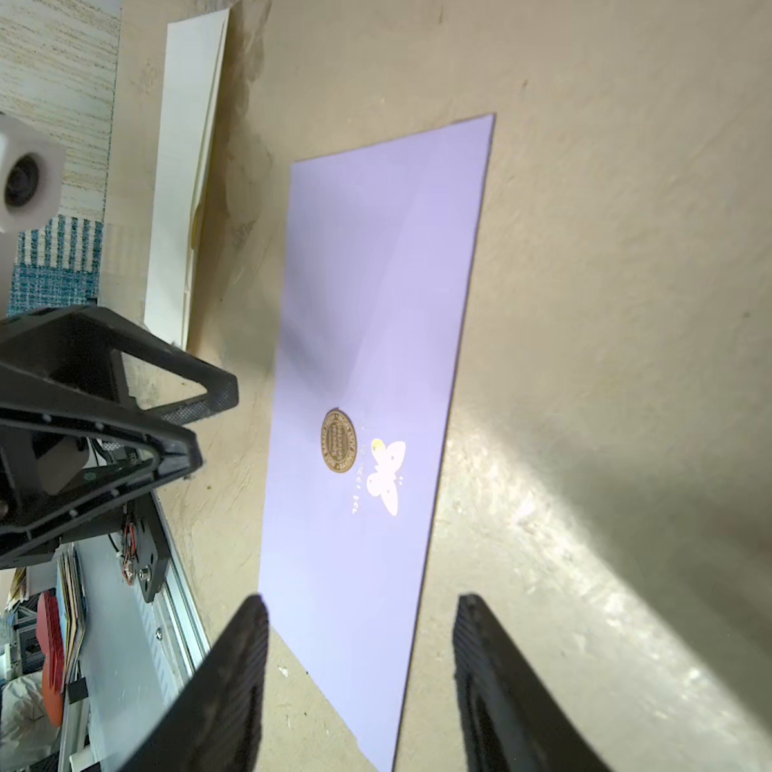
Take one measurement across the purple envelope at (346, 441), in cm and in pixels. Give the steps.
True span: about 21.9 cm
Edge pixels: (310, 674), (393, 141)
Apparent span = sqrt((393 - 310)^2 + (674 - 141)^2) = 539 px
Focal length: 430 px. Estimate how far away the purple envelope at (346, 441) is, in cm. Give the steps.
Depth = focal length * true span / apparent span = 430 * 21.9 / 539 = 17.5 cm
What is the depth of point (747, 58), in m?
0.084
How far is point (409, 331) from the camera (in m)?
0.153
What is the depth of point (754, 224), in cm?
8.4
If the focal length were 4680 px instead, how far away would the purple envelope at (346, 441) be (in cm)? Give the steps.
Depth = focal length * true span / apparent span = 4680 * 21.9 / 539 = 190.2 cm
